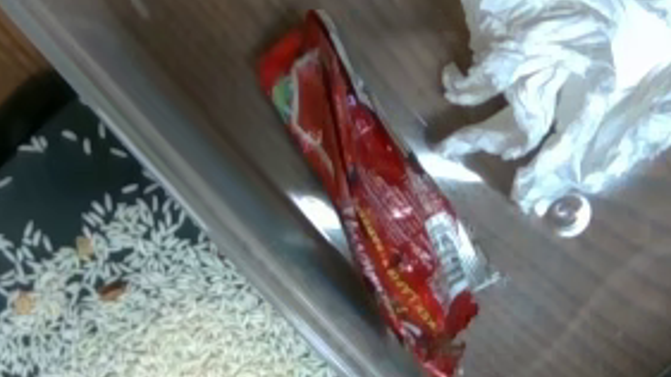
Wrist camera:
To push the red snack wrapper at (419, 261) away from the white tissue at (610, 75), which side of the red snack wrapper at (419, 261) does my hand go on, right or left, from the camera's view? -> right
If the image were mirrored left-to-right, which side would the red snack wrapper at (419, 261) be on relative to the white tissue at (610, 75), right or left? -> right
